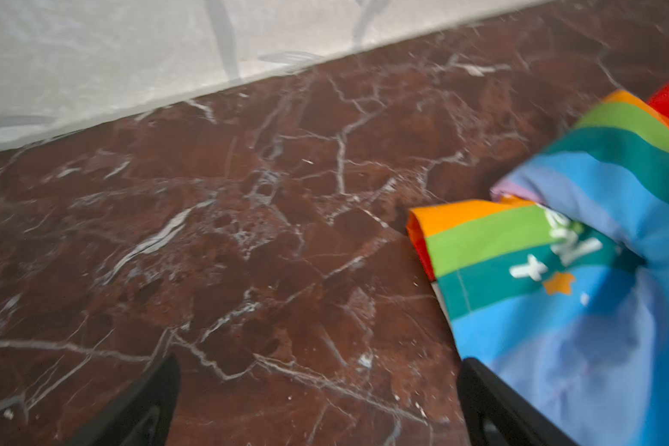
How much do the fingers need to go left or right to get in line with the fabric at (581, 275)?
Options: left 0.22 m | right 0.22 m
right 0.22 m
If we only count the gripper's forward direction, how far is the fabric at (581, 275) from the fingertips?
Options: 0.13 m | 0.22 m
0.13 m
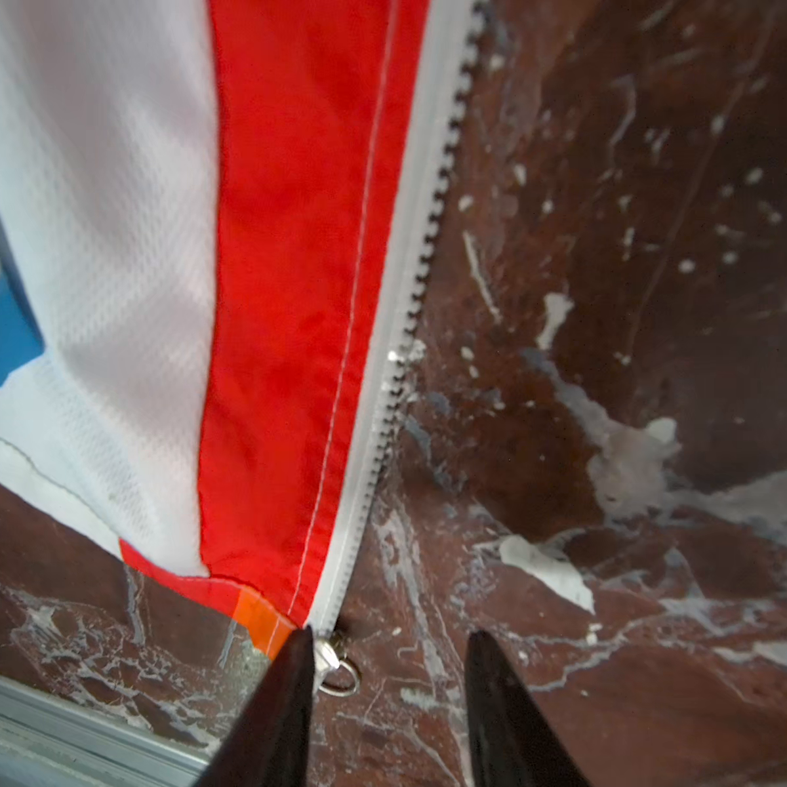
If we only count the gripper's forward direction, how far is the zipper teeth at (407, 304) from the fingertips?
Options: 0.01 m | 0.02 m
0.02 m
